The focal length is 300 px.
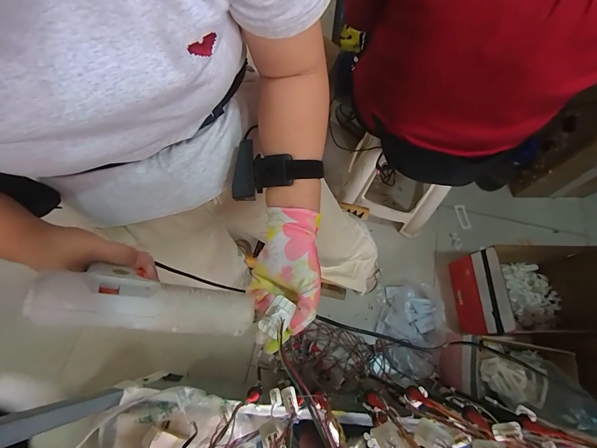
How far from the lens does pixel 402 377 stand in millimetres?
1008

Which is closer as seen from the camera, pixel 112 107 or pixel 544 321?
pixel 112 107

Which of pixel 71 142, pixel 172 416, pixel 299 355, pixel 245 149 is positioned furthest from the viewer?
pixel 299 355

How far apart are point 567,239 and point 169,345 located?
5.367 feet

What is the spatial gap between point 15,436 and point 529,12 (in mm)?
844

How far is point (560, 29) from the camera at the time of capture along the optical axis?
1.192 ft

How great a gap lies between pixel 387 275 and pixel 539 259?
0.588m

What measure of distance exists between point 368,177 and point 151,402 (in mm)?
835

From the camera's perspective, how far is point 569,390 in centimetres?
78.8

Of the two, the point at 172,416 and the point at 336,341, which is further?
the point at 336,341

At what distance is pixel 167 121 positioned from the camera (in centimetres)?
25.5

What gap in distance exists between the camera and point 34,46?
0.573 ft

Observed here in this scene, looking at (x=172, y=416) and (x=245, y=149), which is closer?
(x=245, y=149)

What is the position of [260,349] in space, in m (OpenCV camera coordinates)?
(-0.133, 0.439, 1.043)

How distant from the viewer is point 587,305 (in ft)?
3.298

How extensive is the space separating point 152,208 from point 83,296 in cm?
16.9

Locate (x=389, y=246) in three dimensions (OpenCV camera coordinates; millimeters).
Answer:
(365, 90, 1195)

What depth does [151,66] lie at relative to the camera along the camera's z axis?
20.3cm

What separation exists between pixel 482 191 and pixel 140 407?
1.450 meters

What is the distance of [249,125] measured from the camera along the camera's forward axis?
15.47 inches

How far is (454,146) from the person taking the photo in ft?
1.986

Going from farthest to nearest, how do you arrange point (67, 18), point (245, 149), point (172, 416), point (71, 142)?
point (172, 416)
point (245, 149)
point (71, 142)
point (67, 18)

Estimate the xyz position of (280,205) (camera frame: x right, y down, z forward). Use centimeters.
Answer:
(-2.1, -2.1, 33.8)
